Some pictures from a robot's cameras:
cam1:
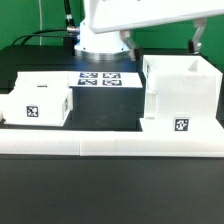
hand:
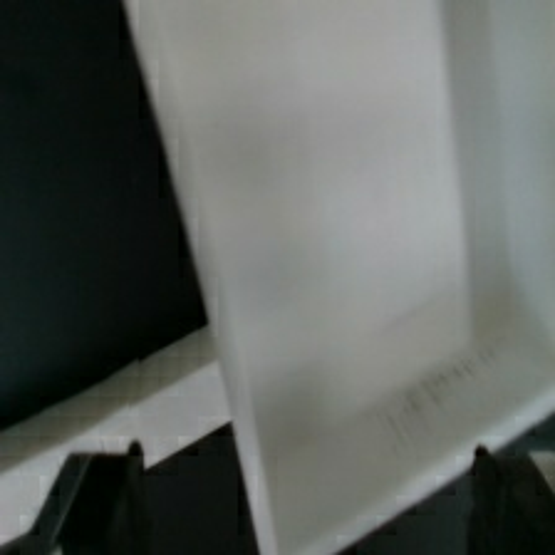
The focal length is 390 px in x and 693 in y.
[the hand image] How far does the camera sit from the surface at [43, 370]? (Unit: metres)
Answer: 0.203 m
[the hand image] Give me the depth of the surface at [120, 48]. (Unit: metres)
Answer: 0.187 m
